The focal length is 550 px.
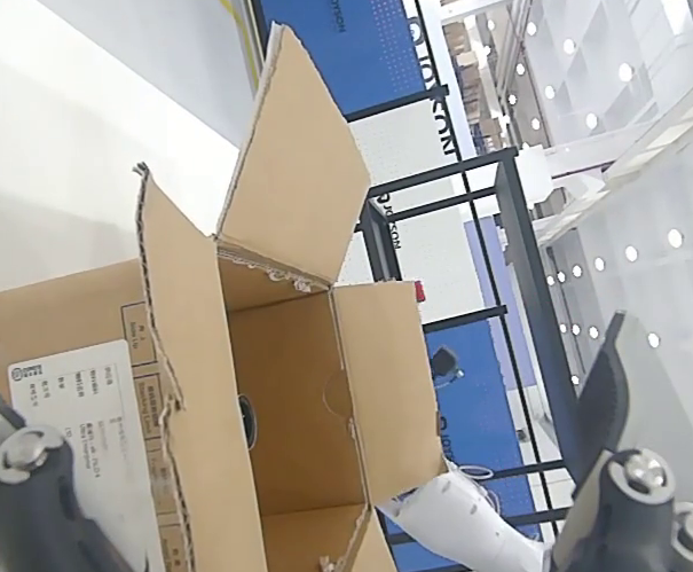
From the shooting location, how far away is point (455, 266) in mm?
3331

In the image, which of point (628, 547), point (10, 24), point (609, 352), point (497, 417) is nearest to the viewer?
point (628, 547)

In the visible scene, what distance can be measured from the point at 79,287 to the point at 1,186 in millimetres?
144

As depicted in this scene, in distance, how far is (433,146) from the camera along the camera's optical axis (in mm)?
3515

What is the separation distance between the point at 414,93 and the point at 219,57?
1266 millimetres

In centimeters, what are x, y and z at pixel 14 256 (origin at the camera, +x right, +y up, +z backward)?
(-21.5, 1.9, -35.0)

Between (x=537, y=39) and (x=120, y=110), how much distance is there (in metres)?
6.180

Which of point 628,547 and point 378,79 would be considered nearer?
point 628,547

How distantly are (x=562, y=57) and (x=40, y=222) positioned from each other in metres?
6.339

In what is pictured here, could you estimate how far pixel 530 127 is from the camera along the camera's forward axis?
5.813 m

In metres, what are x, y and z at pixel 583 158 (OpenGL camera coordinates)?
(2.392, 1.282, -5.511)

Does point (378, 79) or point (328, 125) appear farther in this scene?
point (378, 79)

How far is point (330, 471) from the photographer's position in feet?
1.770

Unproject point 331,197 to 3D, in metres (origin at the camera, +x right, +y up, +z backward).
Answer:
(-0.012, 0.068, -0.428)

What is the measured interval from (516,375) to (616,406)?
3.335 m

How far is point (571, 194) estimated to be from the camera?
19.422 feet

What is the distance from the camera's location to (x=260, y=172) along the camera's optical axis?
0.998ft

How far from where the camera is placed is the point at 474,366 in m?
3.272

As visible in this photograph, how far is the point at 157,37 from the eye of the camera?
220.2 centimetres

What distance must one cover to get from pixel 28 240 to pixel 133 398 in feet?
0.605

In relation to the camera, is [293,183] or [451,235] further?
[451,235]

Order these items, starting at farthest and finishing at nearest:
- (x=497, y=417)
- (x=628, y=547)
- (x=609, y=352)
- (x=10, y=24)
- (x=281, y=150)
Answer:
(x=497, y=417) > (x=10, y=24) > (x=281, y=150) > (x=609, y=352) > (x=628, y=547)

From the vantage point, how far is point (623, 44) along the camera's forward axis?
5.220m
